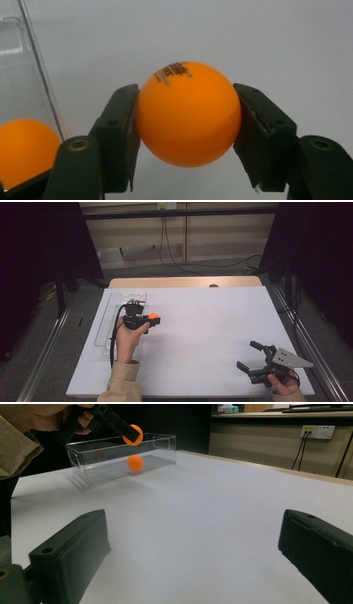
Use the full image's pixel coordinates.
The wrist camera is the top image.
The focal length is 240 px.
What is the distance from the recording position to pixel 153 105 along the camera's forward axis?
0.225 feet

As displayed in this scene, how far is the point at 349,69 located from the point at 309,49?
0.188ft

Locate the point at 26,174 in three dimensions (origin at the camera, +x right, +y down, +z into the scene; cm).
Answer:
(-7.7, 3.8, 12.0)

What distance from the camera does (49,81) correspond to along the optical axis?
18.5 cm

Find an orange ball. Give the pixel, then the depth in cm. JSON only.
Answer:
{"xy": [189, 114], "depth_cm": 6.6}

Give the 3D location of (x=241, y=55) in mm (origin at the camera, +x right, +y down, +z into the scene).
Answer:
(70, -49, 263)

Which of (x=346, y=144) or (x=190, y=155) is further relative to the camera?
(x=346, y=144)

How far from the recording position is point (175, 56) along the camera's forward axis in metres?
0.235

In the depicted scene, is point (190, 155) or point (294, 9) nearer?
point (190, 155)

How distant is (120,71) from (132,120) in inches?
5.33

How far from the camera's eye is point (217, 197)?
19.0cm

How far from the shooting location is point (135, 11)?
24.2 centimetres

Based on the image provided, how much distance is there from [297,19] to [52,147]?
0.327 meters

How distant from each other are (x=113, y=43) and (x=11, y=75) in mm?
87

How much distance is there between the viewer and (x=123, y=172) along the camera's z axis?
0.072 metres

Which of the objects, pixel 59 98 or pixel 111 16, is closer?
pixel 59 98

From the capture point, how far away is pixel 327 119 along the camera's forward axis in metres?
0.262

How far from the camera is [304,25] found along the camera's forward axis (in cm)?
32.3
